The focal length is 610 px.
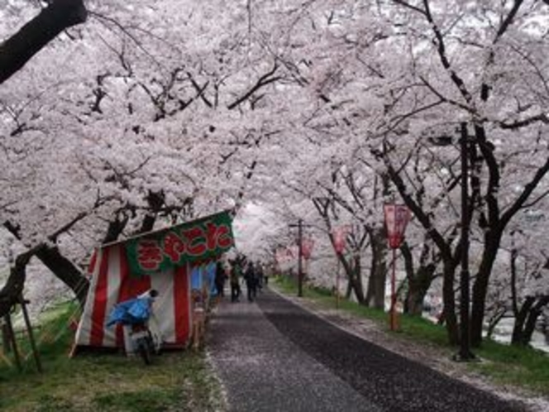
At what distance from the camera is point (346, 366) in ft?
37.2

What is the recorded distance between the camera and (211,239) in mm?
13828

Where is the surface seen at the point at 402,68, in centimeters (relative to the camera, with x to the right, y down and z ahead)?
(285, -307, 1366)

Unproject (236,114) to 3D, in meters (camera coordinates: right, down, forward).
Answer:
(-1.26, -3.06, 20.52)

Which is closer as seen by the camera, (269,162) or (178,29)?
(178,29)

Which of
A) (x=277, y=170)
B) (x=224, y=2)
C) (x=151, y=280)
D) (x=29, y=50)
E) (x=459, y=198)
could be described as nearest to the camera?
(x=29, y=50)

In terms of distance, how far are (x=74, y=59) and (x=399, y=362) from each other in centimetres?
1047

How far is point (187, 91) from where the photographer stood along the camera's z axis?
21344 millimetres

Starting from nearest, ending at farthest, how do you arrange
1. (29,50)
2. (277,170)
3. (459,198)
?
(29,50)
(459,198)
(277,170)

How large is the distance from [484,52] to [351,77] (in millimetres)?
4354

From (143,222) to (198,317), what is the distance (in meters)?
4.07

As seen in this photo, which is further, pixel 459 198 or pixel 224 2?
pixel 459 198

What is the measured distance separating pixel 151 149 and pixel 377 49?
19.4 feet

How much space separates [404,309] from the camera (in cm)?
2634

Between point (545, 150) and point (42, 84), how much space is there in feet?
38.1

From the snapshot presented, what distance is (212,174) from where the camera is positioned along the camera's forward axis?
18.7m

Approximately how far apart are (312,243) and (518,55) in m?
29.8

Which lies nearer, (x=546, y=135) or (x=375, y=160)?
(x=546, y=135)

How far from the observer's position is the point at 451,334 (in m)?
15.0

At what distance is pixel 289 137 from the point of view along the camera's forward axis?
24.3 meters

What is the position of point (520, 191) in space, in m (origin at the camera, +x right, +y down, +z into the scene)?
(7.79, -0.46, 19.42)

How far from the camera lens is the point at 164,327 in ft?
44.4

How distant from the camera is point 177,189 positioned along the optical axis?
1534cm
